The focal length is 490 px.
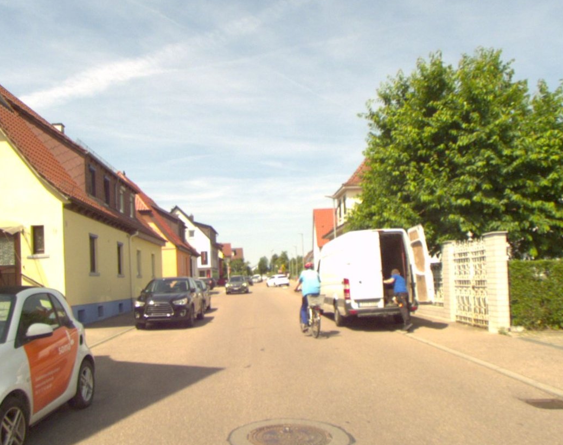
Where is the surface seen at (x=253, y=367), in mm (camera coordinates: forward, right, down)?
(8519, -538, 2584)

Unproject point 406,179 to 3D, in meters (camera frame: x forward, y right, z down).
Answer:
(15.69, 3.67, -1.21)

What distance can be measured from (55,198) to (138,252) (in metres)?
9.25

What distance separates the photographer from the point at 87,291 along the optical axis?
15.6 metres

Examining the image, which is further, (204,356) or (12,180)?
(12,180)

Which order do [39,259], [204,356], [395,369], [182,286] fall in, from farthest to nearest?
[182,286]
[39,259]
[204,356]
[395,369]

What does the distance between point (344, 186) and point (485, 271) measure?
72.7 feet

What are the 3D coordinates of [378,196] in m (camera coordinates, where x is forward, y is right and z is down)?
(19.11, 3.45, -0.88)

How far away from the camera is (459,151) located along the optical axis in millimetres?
15563

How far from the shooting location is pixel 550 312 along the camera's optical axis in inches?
447

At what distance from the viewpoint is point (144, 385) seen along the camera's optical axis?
7.40 meters

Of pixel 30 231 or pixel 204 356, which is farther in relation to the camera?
pixel 30 231

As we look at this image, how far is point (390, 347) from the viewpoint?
1066 centimetres

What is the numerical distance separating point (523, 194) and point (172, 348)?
10608 millimetres

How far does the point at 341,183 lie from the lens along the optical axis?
34.0 meters

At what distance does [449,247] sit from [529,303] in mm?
3022

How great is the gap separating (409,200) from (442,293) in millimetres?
3079

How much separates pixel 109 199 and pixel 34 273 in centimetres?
782

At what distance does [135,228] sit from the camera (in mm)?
21364

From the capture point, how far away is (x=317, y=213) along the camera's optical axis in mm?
64566

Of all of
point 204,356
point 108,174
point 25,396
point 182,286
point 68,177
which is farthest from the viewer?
point 108,174

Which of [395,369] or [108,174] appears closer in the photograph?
[395,369]

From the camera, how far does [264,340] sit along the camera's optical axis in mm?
11868
